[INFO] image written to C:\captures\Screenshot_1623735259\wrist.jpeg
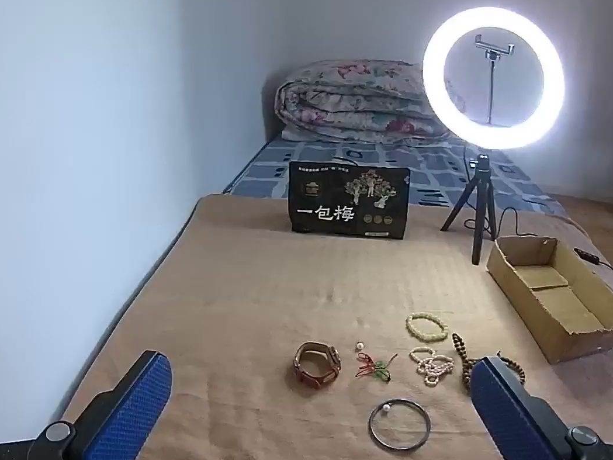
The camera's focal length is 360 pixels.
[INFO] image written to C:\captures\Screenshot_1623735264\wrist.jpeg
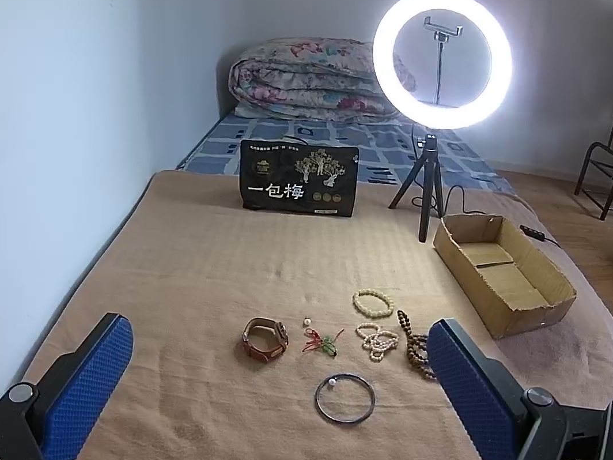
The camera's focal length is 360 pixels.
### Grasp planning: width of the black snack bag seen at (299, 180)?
~14 centimeters

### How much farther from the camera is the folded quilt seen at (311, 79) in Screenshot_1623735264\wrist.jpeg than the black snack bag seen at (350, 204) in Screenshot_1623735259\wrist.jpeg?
62 centimeters

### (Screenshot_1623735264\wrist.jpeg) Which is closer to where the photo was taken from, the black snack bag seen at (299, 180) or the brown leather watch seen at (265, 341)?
the brown leather watch

